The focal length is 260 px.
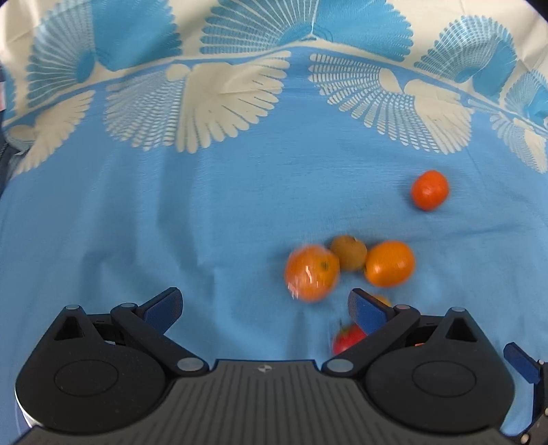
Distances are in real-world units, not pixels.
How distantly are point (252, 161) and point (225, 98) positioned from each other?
93 mm

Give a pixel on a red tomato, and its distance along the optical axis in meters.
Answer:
(346, 337), 0.146 meters

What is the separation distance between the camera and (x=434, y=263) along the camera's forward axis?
0.581 feet

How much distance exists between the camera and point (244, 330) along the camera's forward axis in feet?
0.520

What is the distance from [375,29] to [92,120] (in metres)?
0.373

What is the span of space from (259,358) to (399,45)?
0.357m

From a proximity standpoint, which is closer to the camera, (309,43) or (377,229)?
(377,229)

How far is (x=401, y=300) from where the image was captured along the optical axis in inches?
6.52

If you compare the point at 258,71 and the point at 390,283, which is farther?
the point at 258,71

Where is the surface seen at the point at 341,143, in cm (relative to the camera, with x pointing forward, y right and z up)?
(22.6, 7.1, 8.1)

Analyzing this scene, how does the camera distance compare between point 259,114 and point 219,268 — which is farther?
point 259,114

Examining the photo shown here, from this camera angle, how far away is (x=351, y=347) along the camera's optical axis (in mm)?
68

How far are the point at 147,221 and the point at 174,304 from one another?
9.3cm

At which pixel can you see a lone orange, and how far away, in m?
[429, 189], 0.180 m

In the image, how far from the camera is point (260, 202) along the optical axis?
0.652ft

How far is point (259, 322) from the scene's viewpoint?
161mm

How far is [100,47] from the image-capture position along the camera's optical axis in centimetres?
21.5

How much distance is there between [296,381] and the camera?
55 mm

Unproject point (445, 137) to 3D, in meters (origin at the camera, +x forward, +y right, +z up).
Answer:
(0.237, 0.215, 0.110)
